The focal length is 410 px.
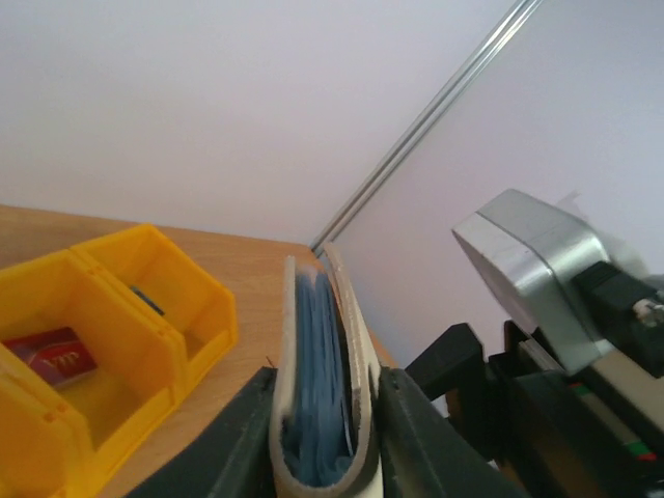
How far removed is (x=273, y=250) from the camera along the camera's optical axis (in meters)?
0.828

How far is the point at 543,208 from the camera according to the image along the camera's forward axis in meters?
0.107

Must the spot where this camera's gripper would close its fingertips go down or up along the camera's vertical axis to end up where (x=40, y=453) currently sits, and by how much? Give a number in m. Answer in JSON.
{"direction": "down", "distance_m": 0.105}

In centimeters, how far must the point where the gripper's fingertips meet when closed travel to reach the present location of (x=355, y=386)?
1.6

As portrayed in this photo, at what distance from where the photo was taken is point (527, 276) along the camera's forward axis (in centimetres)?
9.3

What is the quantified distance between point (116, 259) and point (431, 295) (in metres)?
0.581

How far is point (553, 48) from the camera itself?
0.721 metres

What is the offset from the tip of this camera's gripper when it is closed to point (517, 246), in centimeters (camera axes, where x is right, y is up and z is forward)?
(4.6, 3.4, 0.5)

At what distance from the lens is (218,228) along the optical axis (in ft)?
2.406

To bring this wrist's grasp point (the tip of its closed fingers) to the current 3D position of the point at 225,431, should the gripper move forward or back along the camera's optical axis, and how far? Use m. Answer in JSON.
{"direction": "back", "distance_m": 0.032}

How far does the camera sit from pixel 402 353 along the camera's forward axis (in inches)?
33.05

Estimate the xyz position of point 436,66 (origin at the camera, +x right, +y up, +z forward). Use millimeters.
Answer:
(201, 334, 754)

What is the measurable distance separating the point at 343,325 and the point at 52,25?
449 millimetres

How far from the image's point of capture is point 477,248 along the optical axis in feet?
0.360

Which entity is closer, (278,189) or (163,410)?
(163,410)

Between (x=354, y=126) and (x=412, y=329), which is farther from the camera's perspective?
(x=412, y=329)

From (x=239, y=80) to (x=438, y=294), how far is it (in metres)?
0.537

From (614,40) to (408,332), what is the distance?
62.8cm

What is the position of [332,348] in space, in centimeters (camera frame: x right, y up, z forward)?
(0.1, -2.3, 9.1)

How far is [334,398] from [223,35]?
504mm

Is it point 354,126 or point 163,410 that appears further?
point 354,126

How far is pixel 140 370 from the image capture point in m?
0.390

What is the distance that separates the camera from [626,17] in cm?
66.1

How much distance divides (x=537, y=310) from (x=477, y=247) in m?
0.023

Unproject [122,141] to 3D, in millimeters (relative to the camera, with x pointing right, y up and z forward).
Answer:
(-258, 131, 505)

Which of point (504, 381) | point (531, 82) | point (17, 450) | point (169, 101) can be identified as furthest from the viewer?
point (531, 82)

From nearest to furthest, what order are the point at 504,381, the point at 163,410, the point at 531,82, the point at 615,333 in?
the point at 615,333 < the point at 504,381 < the point at 163,410 < the point at 531,82
